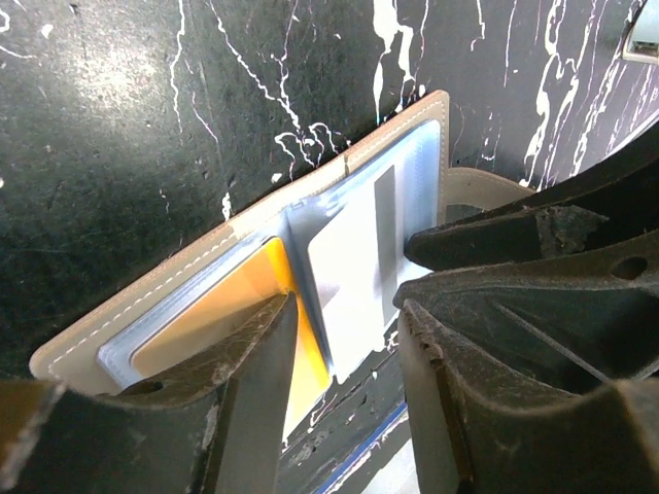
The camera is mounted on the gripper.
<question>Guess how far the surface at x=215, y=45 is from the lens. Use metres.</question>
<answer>0.105 metres.</answer>
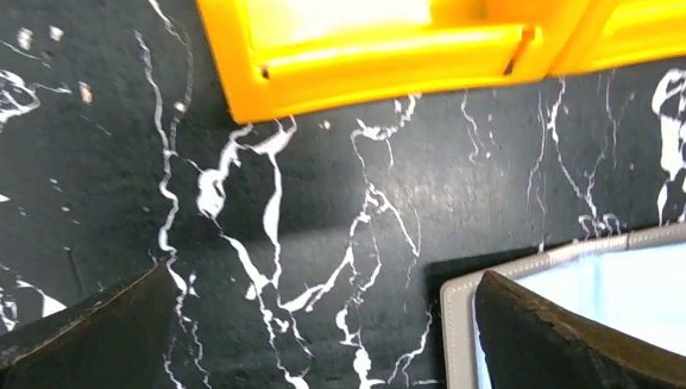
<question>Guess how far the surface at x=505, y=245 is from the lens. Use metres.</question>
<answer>0.249 metres.</answer>
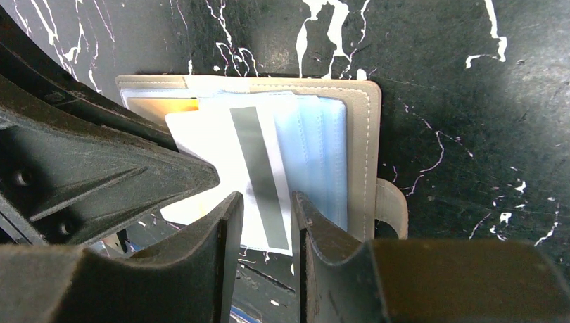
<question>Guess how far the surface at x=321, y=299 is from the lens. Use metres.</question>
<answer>0.063 metres.</answer>
